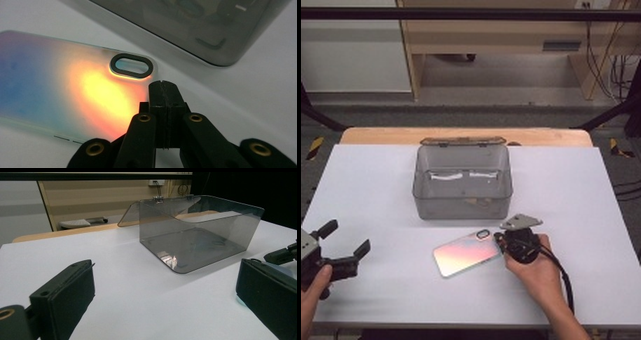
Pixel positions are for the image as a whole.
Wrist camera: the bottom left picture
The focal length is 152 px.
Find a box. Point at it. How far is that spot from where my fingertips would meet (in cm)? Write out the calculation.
Where the fingertips would meet: at (162, 264), depth ~ 11.2 cm
Box: at (195, 242), depth ~ 24.2 cm
Forward = object depth - fingertip depth = 24.2 - 11.2 = 13.0 cm
Right of the fingertips ~ 6.6 cm
Down from the fingertips ~ -2.8 cm
Total distance = sqrt(forward**2 + right**2 + down**2) = sqrt(13.0**2 + 6.6**2 + (-2.8)**2) = 14.8 cm
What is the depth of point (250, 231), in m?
0.323
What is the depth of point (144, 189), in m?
1.494
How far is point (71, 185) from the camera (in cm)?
119.3
